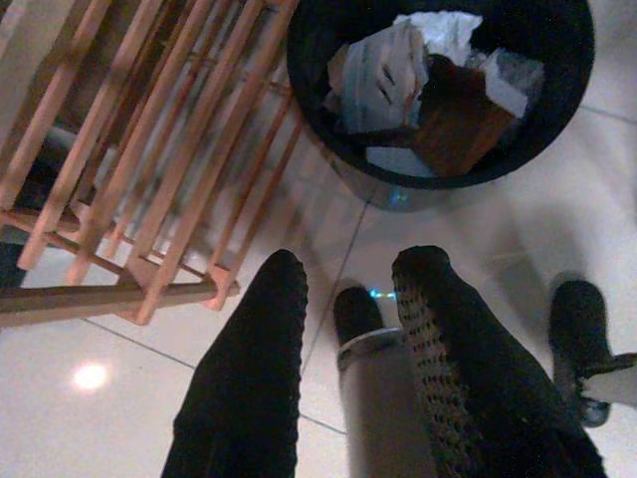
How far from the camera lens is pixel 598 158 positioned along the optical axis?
0.600 m

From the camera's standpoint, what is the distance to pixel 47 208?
1.145ft

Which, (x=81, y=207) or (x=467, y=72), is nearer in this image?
(x=467, y=72)

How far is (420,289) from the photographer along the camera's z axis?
0.083 m

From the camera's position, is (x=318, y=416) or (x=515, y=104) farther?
(x=318, y=416)

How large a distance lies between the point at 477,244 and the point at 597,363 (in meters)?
0.212

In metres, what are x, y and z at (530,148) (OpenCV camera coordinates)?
(0.185, -0.081, 0.363)

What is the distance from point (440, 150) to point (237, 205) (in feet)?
0.880

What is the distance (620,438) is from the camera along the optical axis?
22.28 inches

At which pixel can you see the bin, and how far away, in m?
[567, 91], 0.375 m

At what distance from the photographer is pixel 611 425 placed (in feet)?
1.866

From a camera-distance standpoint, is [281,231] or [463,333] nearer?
[463,333]

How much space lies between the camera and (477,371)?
6.0 cm

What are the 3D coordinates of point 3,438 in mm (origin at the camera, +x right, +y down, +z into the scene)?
(-519, 324, 653)

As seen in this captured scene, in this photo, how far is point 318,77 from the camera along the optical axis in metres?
0.485

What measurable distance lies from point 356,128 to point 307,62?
0.103m

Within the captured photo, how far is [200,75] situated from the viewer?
63.0cm

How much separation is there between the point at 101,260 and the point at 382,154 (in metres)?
0.300
